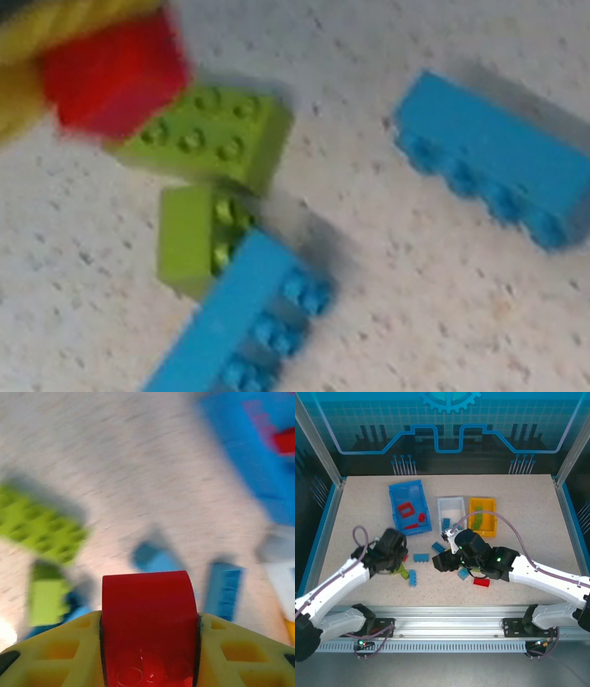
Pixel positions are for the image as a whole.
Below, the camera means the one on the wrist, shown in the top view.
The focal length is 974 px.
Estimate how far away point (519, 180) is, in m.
0.276
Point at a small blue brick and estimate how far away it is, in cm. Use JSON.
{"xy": [234, 330], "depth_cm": 29.3}
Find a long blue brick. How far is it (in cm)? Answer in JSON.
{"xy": [494, 157], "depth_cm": 28.1}
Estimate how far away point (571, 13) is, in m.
0.323
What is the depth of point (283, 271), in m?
0.295
